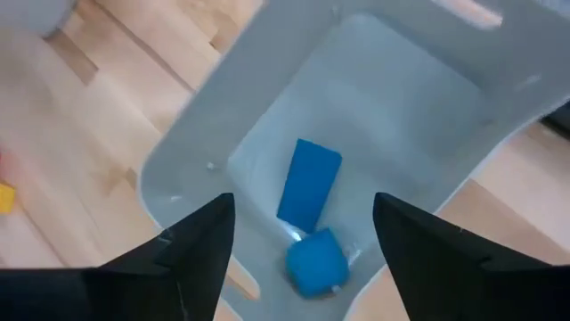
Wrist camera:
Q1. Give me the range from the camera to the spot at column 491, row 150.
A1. 13.9 cm

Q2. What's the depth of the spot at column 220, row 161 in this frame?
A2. 22.7 cm

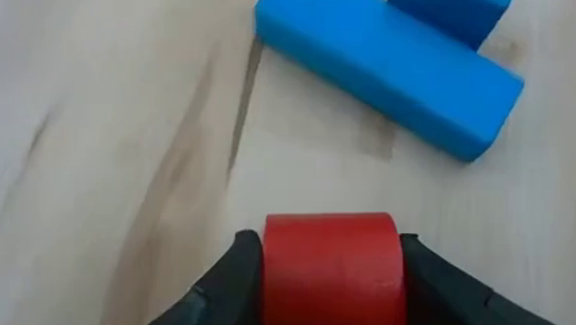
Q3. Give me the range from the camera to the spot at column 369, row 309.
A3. 8.5 cm

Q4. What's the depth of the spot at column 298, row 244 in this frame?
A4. 9.1 cm

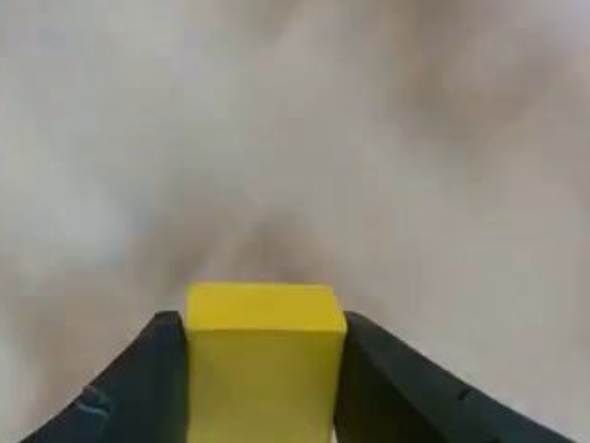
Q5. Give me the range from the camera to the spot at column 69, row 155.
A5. 17.5 cm

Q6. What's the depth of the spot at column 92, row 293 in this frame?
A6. 17.6 cm

